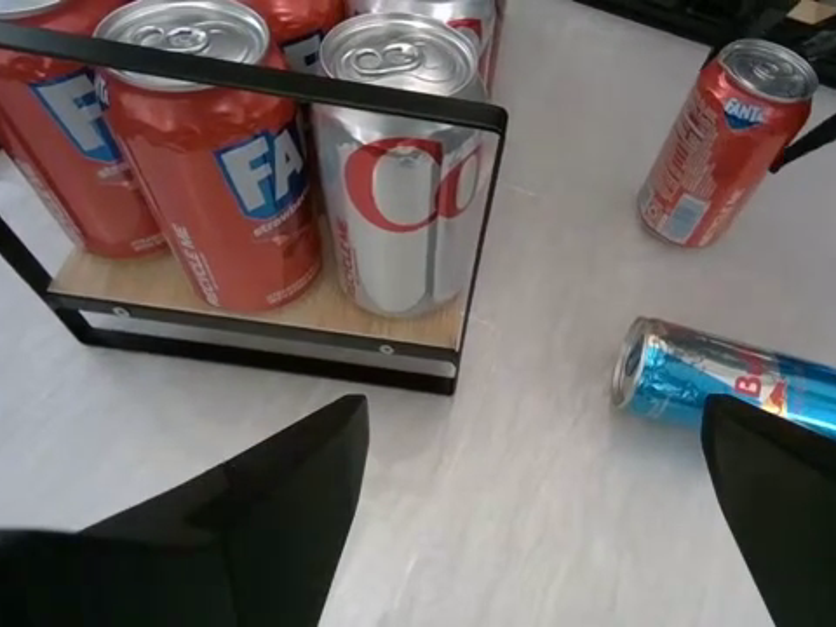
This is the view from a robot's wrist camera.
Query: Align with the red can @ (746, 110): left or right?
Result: Right, judging by the image.
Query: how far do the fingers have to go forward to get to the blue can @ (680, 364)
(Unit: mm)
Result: About 157 mm along the axis.
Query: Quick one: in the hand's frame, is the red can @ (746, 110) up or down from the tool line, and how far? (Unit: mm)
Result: Go 58 mm up.
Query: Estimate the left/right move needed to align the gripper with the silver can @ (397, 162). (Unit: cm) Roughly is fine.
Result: About 4 cm left.
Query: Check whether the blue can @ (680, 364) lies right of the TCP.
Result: Yes.
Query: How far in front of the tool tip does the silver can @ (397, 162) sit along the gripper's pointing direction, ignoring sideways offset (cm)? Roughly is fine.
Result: Estimated 10 cm.
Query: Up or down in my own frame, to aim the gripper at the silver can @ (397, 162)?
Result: Move the gripper up.
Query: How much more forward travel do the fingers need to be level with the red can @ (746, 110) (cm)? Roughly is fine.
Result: Around 21 cm to go.
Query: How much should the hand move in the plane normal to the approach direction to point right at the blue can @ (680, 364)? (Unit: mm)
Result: Shift 88 mm right and 60 mm down.
